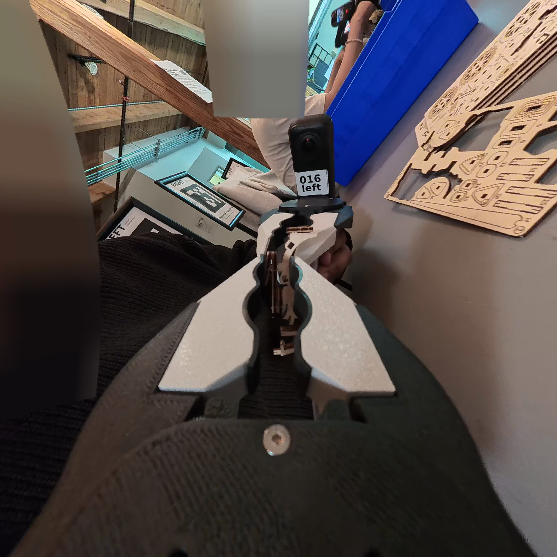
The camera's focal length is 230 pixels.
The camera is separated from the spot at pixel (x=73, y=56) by 2.575 m.
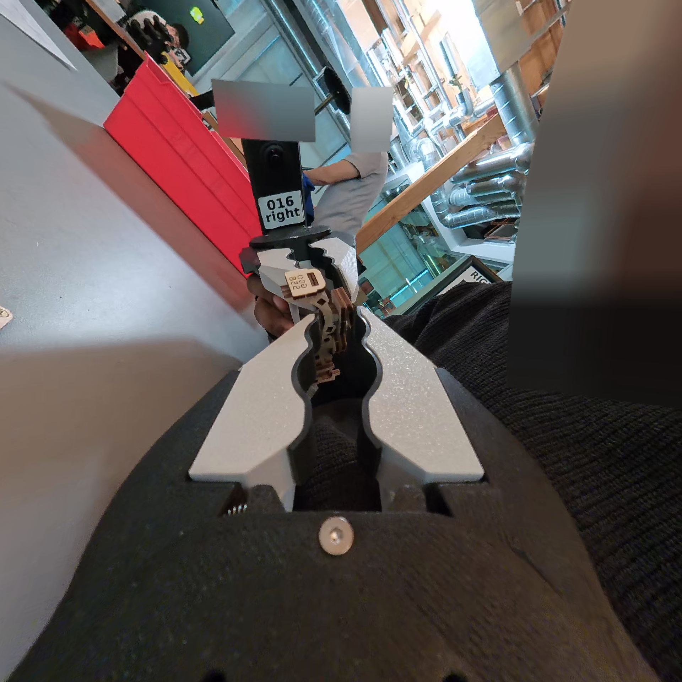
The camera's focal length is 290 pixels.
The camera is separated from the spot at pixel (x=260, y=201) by 0.252 m.
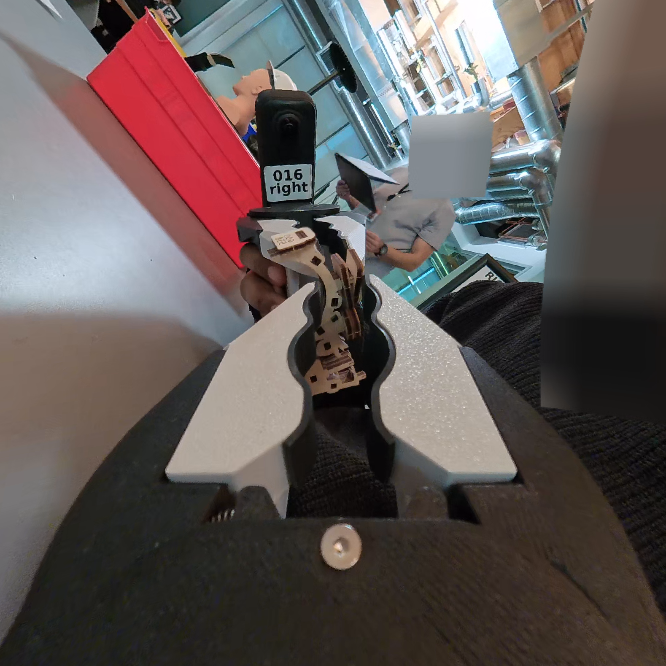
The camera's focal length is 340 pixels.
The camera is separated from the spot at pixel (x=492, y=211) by 3.550 m.
